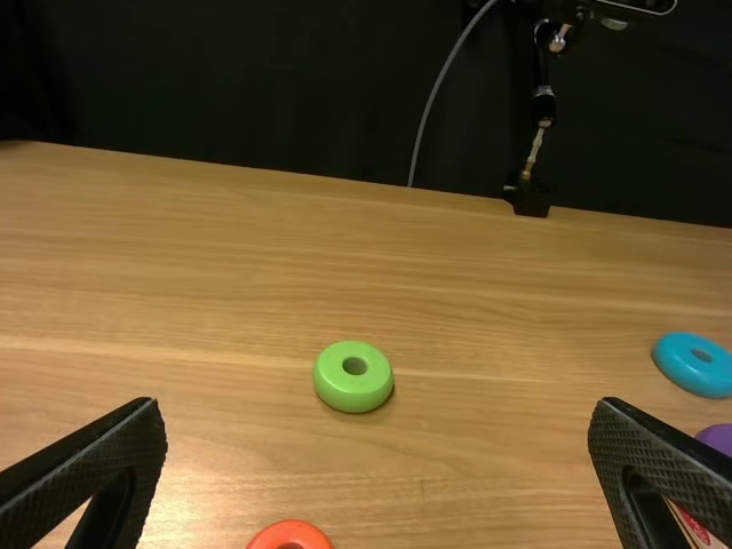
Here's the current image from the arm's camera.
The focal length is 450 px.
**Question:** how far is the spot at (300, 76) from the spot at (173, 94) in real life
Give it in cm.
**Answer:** about 17.2cm

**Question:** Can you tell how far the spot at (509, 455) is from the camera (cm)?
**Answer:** about 27.3cm

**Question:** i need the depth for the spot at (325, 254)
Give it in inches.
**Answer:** about 17.3in

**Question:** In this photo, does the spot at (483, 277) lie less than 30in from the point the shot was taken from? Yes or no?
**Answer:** yes

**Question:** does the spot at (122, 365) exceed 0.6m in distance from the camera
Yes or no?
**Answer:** no

